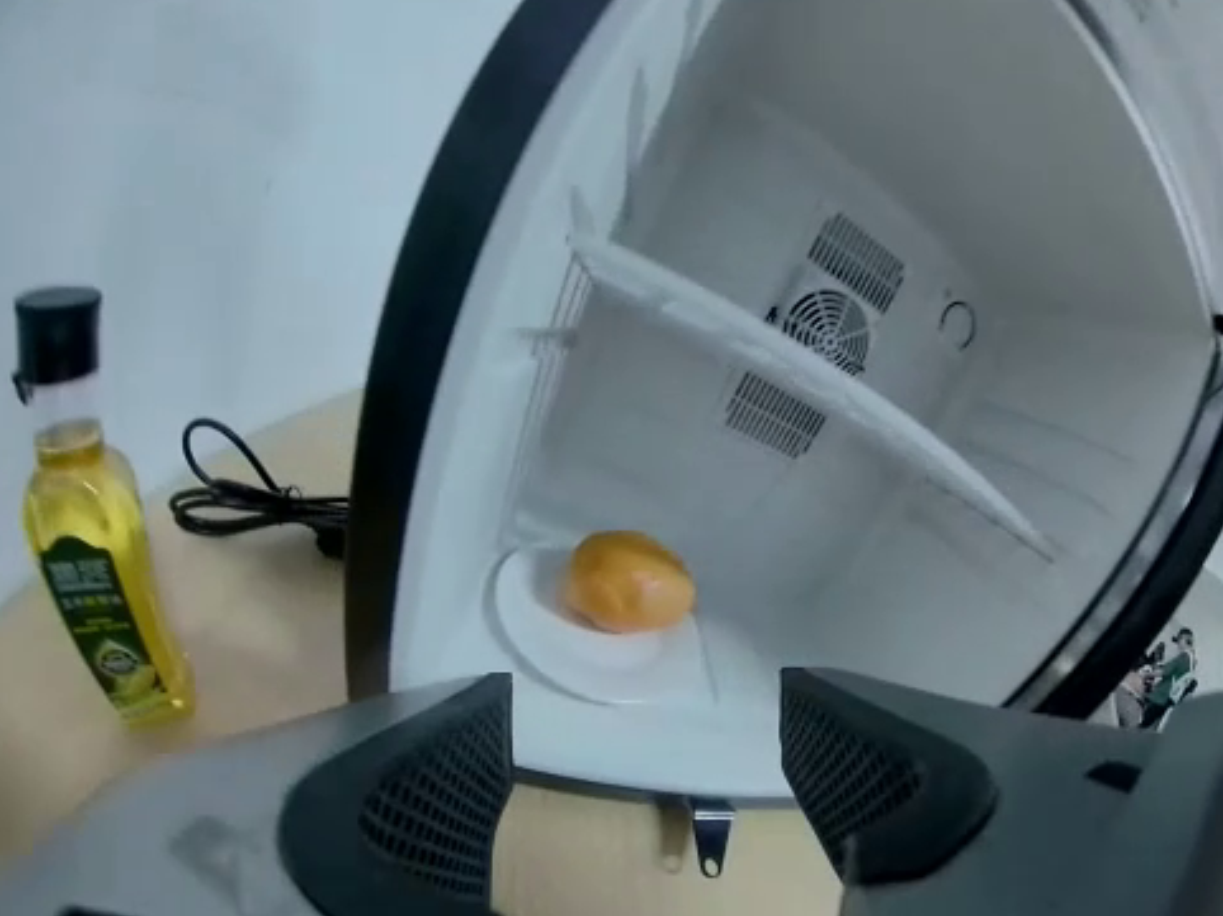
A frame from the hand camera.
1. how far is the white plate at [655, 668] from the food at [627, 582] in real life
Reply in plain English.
Estimated: 2.7 inches.
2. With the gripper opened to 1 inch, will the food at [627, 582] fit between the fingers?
nope
